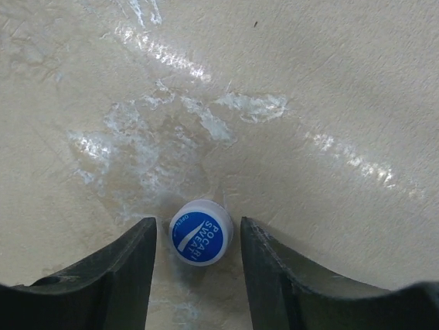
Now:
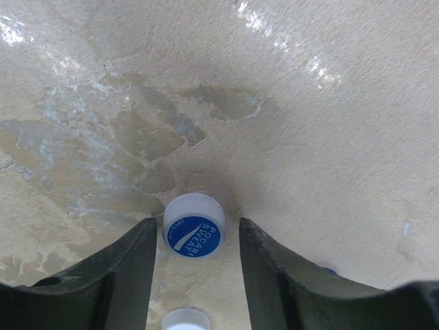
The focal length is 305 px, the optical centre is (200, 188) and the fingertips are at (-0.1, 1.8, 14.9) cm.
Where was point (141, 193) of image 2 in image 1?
[178, 196]
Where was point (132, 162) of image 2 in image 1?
[172, 165]
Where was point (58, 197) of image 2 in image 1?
[108, 201]
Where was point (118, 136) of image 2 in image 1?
[162, 141]
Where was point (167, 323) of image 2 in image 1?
out of view
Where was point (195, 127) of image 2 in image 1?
[227, 129]
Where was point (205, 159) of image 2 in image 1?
[237, 160]
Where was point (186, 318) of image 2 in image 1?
out of view
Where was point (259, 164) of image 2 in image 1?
[290, 163]
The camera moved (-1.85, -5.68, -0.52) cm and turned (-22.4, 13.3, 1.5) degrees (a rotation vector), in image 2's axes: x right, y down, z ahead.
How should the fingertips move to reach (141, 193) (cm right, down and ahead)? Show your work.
In image 1: (178, 196)
Lens distortion: small
With the camera's turn undone = (178, 196) rotated by (22.4, -13.3, -1.5) degrees = (98, 70)
Shift in y = 70 - 193 = -123 px
Pixels from centre = 70 - 188 = -118 px
Depth = (focal length × move down - pixels from centre × move ahead) / shift = (305 × (-5.68) - (-118) × (-0.52)) / (-123) = (-1732.4 - 61.36) / (-123) = -1793.76 / (-123) = 14.6 cm
Right of the camera = (x - centre x) × depth / focal length = (141 - 200) × 14.6 / 305 = -2.8 cm
Down from the camera = (y - centre y) × depth / focal length = (193 - 188) × 14.6 / 305 = 0.2 cm
From the fingertips = (right, down, depth) - fingertips = (-2.8, 0.2, 14.6) - (-0.1, 1.8, 14.9) = (-2.7, -1.6, -0.3) cm
Between the fingers? maybe
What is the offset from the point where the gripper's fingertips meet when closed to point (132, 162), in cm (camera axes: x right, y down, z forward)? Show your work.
In image 1: (172, 165)
Lens distortion: small
With the camera's turn undone = (172, 165) rotated by (22.4, -13.3, -1.5) degrees = (86, 31)
Shift in y = 31 - 162 = -131 px
Pixels from centre = 31 - 188 = -157 px
Depth = (focal length × move down - pixels from centre × move ahead) / shift = (305 × (-5.68) - (-157) × (-0.52)) / (-131) = (-1732.4 - 81.64) / (-131) = -1814.04 / (-131) = 13.8 cm
Right of the camera = (x - centre x) × depth / focal length = (132 - 200) × 13.8 / 305 = -3.1 cm
Down from the camera = (y - centre y) × depth / focal length = (162 - 188) × 13.8 / 305 = -1.2 cm
From the fingertips = (right, down, depth) - fingertips = (-3.1, -1.2, 13.8) - (-0.1, 1.8, 14.9) = (-3.0, -3.0, -1.1) cm
Between the fingers? no
